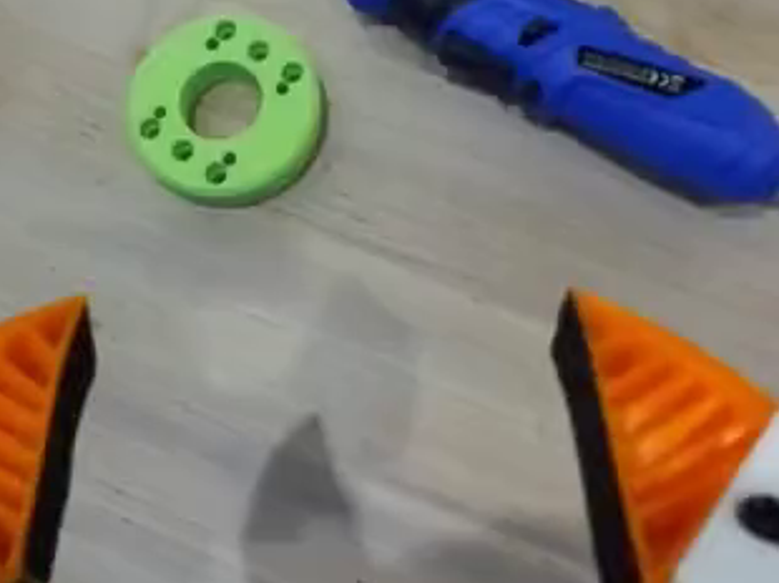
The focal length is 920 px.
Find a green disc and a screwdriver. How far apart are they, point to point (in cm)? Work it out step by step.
Green disc: pixel (237, 169), depth ≈ 40.6 cm
Screwdriver: pixel (544, 49), depth ≈ 38.2 cm
Offset across the image ≈ 13.8 cm
Depth offset = 40.6 - 38.2 = 2.4 cm
Distance = √(offset across the image² + depth offset²) = √(13.8² + 2.4²) = 14.0 cm
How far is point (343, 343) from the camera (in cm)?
40.4
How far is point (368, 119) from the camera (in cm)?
42.7
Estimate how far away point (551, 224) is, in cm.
40.6
